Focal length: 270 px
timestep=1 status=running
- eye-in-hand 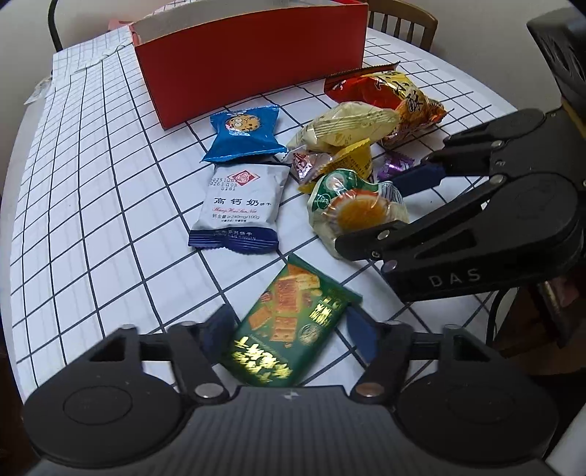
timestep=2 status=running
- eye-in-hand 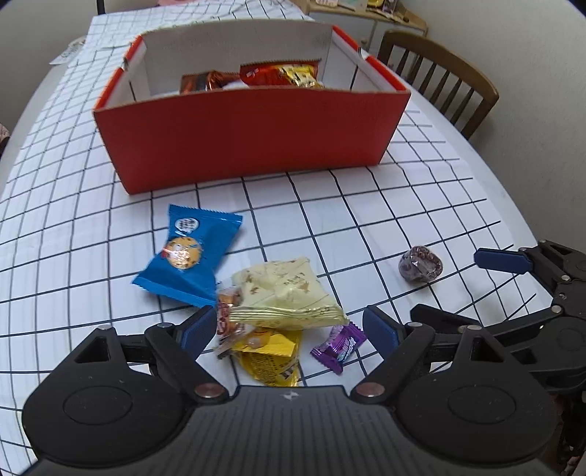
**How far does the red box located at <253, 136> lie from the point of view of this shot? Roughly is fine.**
223 millimetres

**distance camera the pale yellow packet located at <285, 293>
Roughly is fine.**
162 millimetres

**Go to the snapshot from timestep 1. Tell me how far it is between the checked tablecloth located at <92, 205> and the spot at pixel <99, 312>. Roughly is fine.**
115 millimetres

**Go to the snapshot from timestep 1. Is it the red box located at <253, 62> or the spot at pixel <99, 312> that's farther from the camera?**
the red box located at <253, 62>

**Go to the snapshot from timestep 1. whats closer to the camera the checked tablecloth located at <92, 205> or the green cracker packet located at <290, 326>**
the green cracker packet

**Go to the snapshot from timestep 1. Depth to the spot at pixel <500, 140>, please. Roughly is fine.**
112 millimetres

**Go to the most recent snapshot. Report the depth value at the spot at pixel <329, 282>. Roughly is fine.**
230 millimetres

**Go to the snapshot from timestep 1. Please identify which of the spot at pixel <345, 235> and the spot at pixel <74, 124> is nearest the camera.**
the spot at pixel <345, 235>

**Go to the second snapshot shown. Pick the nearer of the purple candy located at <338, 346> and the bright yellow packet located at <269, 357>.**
the bright yellow packet

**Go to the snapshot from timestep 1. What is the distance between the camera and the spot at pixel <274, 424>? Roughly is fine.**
49 millimetres

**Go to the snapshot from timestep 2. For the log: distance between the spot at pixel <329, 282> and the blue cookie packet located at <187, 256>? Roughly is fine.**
117 millimetres

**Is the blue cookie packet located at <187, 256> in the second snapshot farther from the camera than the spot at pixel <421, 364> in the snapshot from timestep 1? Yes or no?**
yes

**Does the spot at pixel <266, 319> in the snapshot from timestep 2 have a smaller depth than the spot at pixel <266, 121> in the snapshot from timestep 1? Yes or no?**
yes

